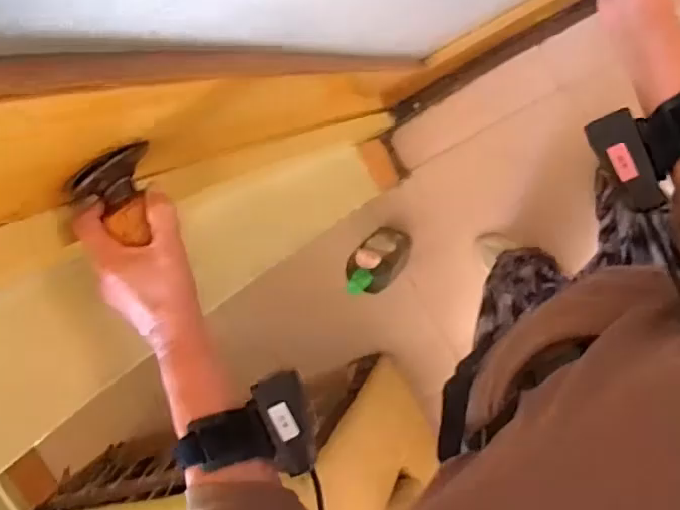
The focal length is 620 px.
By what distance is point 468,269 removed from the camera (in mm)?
1279

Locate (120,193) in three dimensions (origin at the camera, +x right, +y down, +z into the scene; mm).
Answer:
(-162, -42, 432)

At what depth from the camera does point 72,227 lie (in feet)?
1.380

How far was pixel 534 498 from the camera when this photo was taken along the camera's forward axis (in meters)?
0.238

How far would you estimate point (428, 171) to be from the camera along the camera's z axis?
4.282 ft

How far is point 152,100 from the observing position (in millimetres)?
368

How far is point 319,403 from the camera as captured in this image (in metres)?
1.251

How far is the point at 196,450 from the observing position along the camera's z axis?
15.63 inches

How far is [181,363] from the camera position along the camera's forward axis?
16.14 inches

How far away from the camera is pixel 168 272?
409mm
